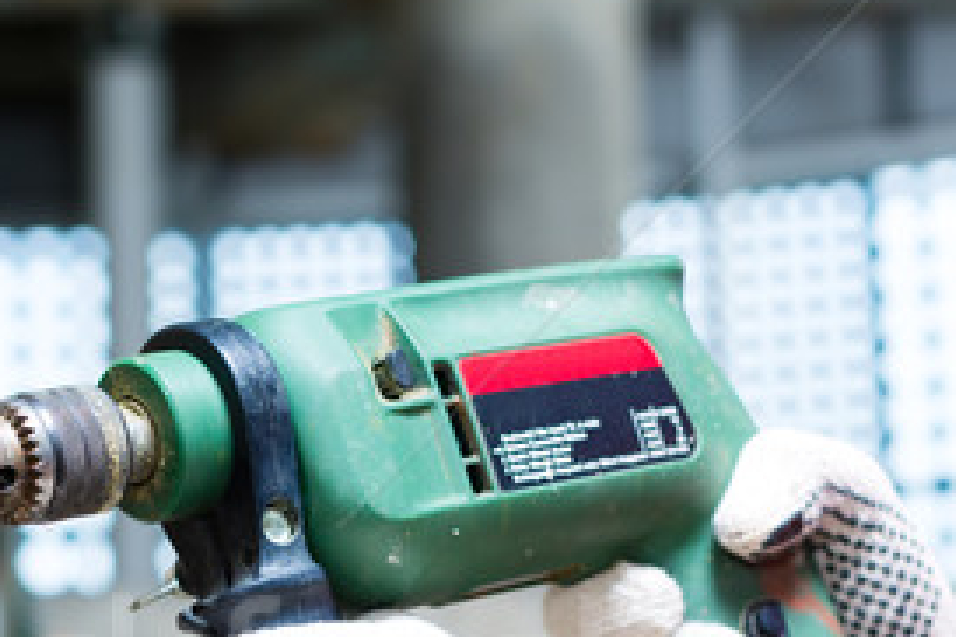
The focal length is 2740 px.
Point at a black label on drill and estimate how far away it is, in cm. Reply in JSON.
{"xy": [576, 411], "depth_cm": 89.5}
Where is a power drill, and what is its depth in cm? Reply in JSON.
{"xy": [372, 460], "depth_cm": 85.1}
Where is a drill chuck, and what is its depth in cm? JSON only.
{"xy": [43, 456], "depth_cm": 78.7}
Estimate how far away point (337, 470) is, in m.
0.846
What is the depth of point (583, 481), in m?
0.893
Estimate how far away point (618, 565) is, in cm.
93.2
